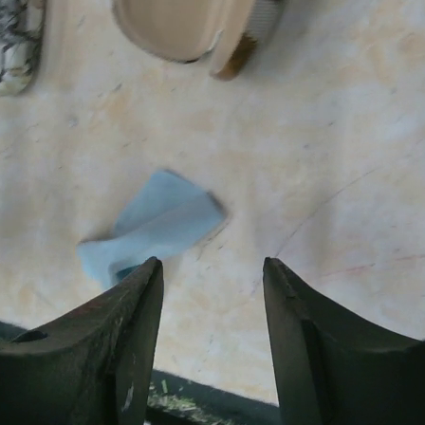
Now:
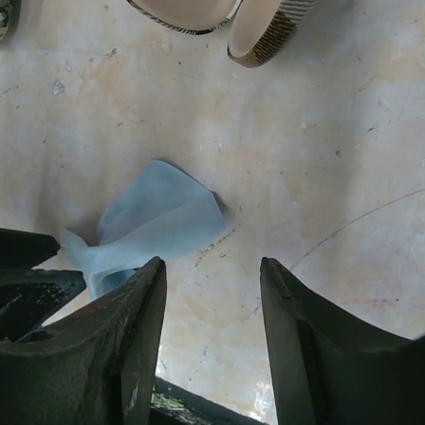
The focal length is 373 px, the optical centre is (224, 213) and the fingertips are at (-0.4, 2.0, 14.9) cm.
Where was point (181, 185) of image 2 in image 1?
[179, 189]
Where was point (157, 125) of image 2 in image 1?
[157, 142]
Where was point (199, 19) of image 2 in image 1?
[187, 52]
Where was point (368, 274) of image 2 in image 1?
[345, 246]
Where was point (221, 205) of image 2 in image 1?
[215, 202]
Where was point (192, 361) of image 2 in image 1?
[199, 352]
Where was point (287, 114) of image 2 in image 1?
[263, 120]
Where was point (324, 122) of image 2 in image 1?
[293, 124]
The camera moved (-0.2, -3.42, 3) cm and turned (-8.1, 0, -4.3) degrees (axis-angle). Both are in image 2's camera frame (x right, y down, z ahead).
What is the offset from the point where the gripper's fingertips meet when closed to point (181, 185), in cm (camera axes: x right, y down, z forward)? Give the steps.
In image 1: (179, 189)
Lens distortion: small
Corrected for the turn = (179, 189) rotated by (8.1, 0, 4.3) degrees = (182, 132)
Shift in y = 132 − 185 = -53 px
Pixels from centre = 132 − 213 = -81 px
Depth = (focal length × move down − pixels from centre × move ahead) ÷ shift = (373 × (-3.42) − (-81) × 3) ÷ (-53) = (-1275.66 − (-243)) ÷ (-53) = -1032.66 ÷ (-53) = 19.5 cm
Right of the camera = (x − centre x) × depth ÷ focal length = (181 − 224) × 19.5 ÷ 373 = -2.2 cm
Down from the camera = (y − centre y) × depth ÷ focal length = (185 − 213) × 19.5 ÷ 373 = -1.5 cm
Offset = (right, down, depth) − fingertips = (-2.2, -1.5, 19.5) − (-0.4, 2.0, 14.9) = (-1.8, -3.5, 4.6) cm
Is that point where the fingertips would close? no
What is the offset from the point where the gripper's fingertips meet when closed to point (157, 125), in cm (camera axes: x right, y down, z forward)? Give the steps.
In image 1: (157, 142)
Lens distortion: small
Corrected for the turn = (157, 142) rotated by (8.1, 0, 4.3) degrees = (162, 80)
Shift in y = 80 − 125 = -45 px
Pixels from centre = 80 − 213 = -133 px
Depth = (focal length × move down − pixels from centre × move ahead) ÷ shift = (373 × (-3.42) − (-133) × 3) ÷ (-45) = (-1275.66 − (-399)) ÷ (-45) = -876.66 ÷ (-45) = 19.5 cm
Right of the camera = (x − centre x) × depth ÷ focal length = (157 − 224) × 19.5 ÷ 373 = -3.5 cm
Down from the camera = (y − centre y) × depth ÷ focal length = (125 − 213) × 19.5 ÷ 373 = -4.6 cm
Offset = (right, down, depth) − fingertips = (-3.5, -4.6, 19.5) − (-0.4, 2.0, 14.9) = (-3.1, -6.6, 4.6) cm
Is that point where the fingertips would close? no
